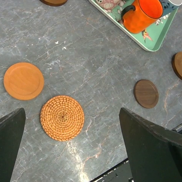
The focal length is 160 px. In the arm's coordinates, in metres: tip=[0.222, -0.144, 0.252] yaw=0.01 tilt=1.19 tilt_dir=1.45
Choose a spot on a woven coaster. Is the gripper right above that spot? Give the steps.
Woven coaster: at (62, 117)
Where the gripper would land: (38, 128)
Error right in the image ~ 0.054 m
Error up in the image ~ 0.026 m
Image right, in the arm's axes = (cos(yaw), sin(yaw)) = (cos(0.01), sin(0.01)) = (1.000, 0.010)
Image up, in the arm's axes = (-sin(yaw), cos(yaw)) = (-0.010, 1.000)
Move = error right * image right + error up * image up = 0.054 * (1.000, 0.010) + 0.026 * (-0.010, 1.000) = (0.054, 0.027) m
Target = tip + move = (0.222, -0.144) + (0.054, 0.027) = (0.276, -0.117) m
Length of the move = sqrt(0.054**2 + 0.027**2) = 0.060 m
Lined up (within 0.02 m)? 0.060 >= 0.02, so no
